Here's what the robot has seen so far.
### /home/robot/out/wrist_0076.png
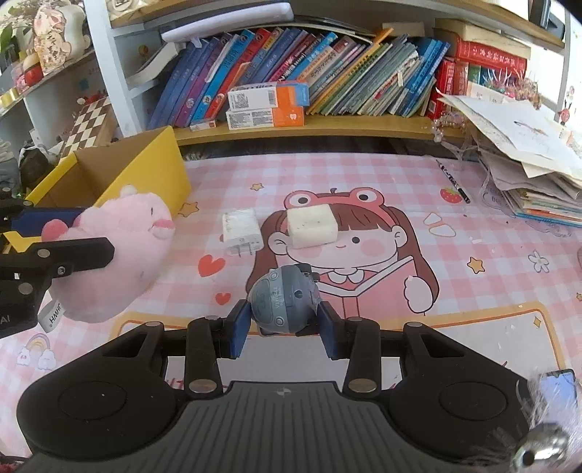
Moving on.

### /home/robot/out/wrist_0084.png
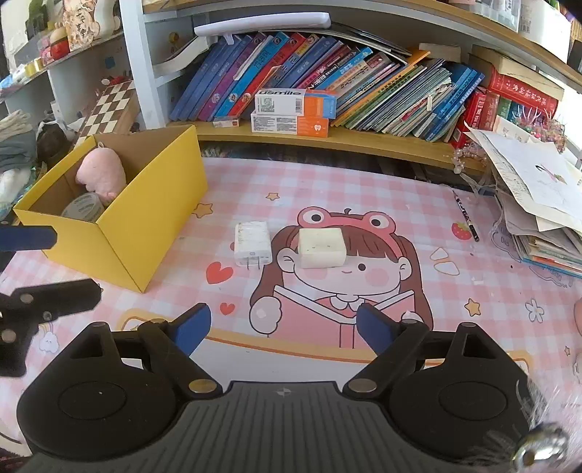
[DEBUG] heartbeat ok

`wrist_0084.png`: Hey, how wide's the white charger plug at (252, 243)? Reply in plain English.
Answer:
43 millimeters or so.
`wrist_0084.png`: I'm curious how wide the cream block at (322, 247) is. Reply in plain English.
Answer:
I'd put it at 56 millimeters.
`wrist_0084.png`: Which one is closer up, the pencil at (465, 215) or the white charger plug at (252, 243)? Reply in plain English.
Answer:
The white charger plug is closer.
